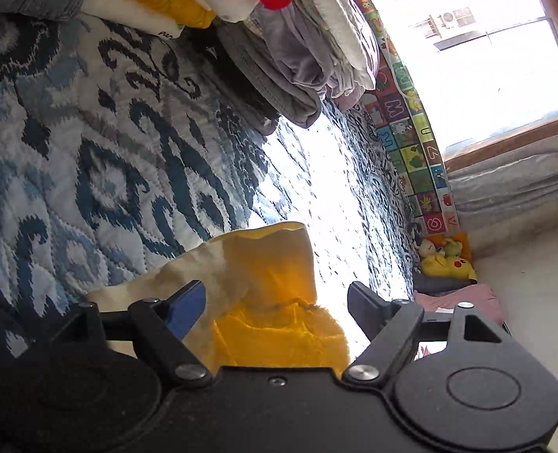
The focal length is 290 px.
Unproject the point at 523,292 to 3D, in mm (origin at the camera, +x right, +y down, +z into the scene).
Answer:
(1556, 434, 1345)

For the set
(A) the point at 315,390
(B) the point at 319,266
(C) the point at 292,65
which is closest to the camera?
(A) the point at 315,390

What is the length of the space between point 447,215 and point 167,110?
194.2 centimetres

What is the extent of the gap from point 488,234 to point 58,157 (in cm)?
232.4

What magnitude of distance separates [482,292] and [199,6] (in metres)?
1.809

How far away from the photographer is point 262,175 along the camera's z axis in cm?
46.1

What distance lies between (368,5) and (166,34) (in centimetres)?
150.9

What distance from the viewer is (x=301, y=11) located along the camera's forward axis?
1.049 feet

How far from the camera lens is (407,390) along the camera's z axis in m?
0.052

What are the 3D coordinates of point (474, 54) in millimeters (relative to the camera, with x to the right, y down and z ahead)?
(1211, -1046, 1268)

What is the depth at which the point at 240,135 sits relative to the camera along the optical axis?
0.438 metres

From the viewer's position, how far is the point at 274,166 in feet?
1.670

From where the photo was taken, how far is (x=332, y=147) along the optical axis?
2.918ft

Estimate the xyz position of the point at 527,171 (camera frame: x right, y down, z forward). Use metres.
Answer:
(1.634, -0.348, 1.377)

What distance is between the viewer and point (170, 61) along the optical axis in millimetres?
332

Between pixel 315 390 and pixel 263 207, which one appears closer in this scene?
pixel 315 390

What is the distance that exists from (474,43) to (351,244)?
161.9 centimetres

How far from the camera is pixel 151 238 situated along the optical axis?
25.2cm

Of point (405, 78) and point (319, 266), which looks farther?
point (405, 78)

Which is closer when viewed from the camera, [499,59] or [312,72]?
[312,72]

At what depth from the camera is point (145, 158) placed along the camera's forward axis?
0.875 feet

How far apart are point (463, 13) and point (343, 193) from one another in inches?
60.36

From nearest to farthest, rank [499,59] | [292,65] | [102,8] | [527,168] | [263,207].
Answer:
[102,8] → [292,65] → [263,207] → [499,59] → [527,168]
